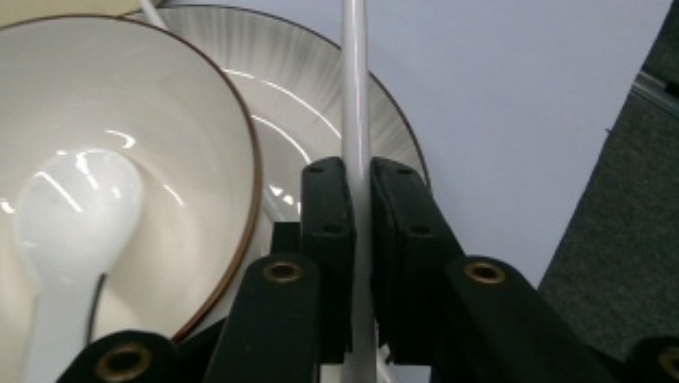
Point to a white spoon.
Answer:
(70, 214)

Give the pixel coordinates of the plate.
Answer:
(318, 64)

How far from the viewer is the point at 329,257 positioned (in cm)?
8.1

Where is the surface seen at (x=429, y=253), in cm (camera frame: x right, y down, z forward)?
(1.5, 1.0, 7.9)

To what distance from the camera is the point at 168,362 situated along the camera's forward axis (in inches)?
2.31

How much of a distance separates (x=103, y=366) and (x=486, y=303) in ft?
0.168

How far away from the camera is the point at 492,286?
0.233ft

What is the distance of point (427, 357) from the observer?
3.30 inches

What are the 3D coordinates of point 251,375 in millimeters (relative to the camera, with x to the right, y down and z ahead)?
(-10, 21, 54)

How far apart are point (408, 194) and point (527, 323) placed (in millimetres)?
37

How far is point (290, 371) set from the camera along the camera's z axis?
0.181 feet

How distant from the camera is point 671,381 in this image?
5.9cm

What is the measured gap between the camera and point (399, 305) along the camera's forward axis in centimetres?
8.2

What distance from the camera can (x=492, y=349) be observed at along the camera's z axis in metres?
0.059
